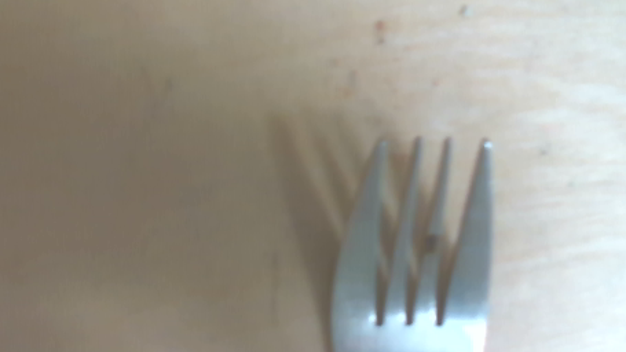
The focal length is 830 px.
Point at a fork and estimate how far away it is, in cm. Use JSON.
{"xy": [407, 345], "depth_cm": 15.2}
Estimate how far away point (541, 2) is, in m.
0.154
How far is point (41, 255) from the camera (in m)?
0.153
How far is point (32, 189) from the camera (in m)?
0.153
